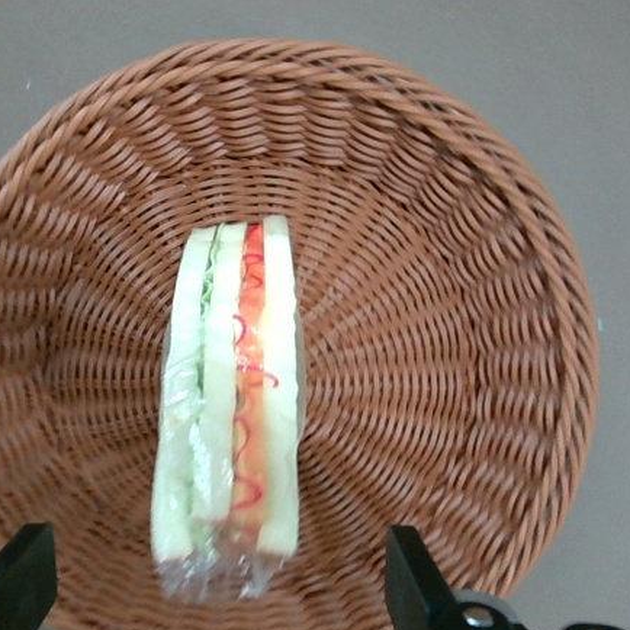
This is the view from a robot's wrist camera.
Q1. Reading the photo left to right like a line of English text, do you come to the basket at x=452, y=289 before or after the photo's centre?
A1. After

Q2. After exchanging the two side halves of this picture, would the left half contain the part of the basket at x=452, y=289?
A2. Yes

